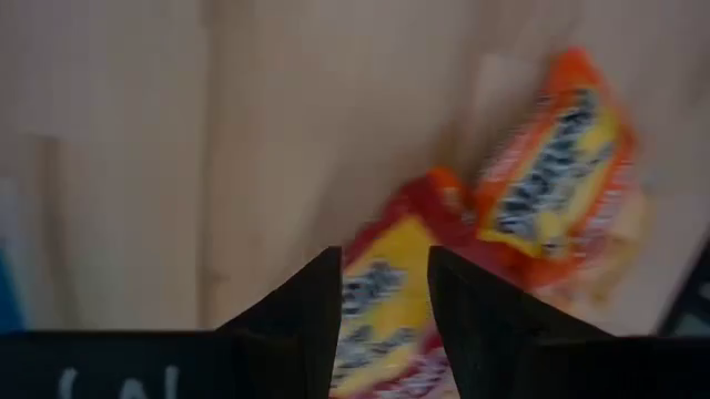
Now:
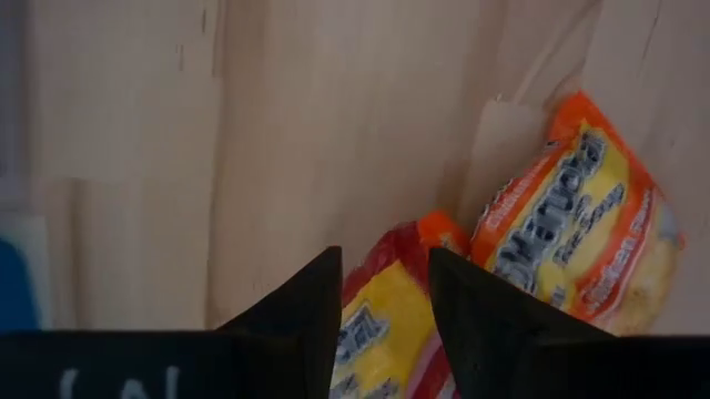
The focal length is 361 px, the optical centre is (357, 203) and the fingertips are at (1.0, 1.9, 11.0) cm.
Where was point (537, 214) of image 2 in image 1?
[535, 169]
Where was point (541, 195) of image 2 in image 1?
[539, 151]
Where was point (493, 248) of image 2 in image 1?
[495, 201]
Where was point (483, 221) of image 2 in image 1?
[484, 176]
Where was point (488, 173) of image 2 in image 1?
[488, 125]
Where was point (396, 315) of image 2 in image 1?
[411, 266]
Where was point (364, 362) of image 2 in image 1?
[377, 314]
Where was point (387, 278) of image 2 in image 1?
[400, 231]
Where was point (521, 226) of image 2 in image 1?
[521, 181]
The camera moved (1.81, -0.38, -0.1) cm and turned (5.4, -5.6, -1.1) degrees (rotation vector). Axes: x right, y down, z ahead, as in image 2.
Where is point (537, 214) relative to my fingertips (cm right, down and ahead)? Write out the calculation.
In image 1: (535, 169)
Lens distortion: small
Corrected for the turn = (535, 169) rotated by (-5.4, 5.6, 1.1) degrees = (581, 206)
Disparity in x = 581 - 537 = 44 px
Pixels from centre = 581 - 357 = 224 px
Depth = (focal length * move right - pixels from centre * move ahead) / disparity = (361 * 1.81 - 224 * (-0.1)) / 44 = (653.41 - (-22.4)) / 44 = 675.81 / 44 = 15.4 cm
Right of the camera = (x - centre x) * depth / focal length = (537 - 357) * 15.4 / 361 = 7.7 cm
Down from the camera = (y - centre y) * depth / focal length = (214 - 203) * 15.4 / 361 = 0.5 cm
Offset = (right, down, depth) - fingertips = (7.7, 0.5, 15.4) - (1.0, 1.9, 11.0) = (6.7, -1.4, 4.4) cm
Between the fingers? no
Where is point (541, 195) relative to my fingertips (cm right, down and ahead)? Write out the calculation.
In image 1: (539, 151)
Lens distortion: small
Corrected for the turn = (539, 151) rotated by (-5.4, 5.6, 1.1) degrees = (585, 187)
Disparity in x = 585 - 541 = 44 px
Pixels from centre = 585 - 357 = 228 px
Depth = (focal length * move right - pixels from centre * move ahead) / disparity = (361 * 1.81 - 228 * (-0.1)) / 44 = (653.41 - (-22.8)) / 44 = 676.21 / 44 = 15.4 cm
Right of the camera = (x - centre x) * depth / focal length = (541 - 357) * 15.4 / 361 = 7.8 cm
Down from the camera = (y - centre y) * depth / focal length = (195 - 203) * 15.4 / 361 = -0.3 cm
Offset = (right, down, depth) - fingertips = (7.8, -0.3, 15.4) - (1.0, 1.9, 11.0) = (6.8, -2.2, 4.4) cm
Between the fingers? no
